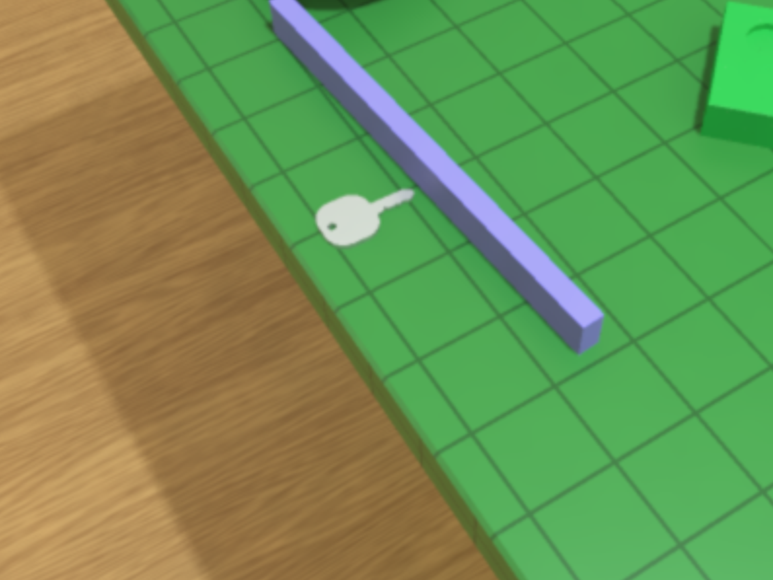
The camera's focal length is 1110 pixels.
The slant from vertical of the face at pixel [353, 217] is 90 degrees.
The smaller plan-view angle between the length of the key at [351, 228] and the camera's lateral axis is 28 degrees.
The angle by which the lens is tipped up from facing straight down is 35 degrees.
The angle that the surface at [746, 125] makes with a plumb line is 0 degrees.
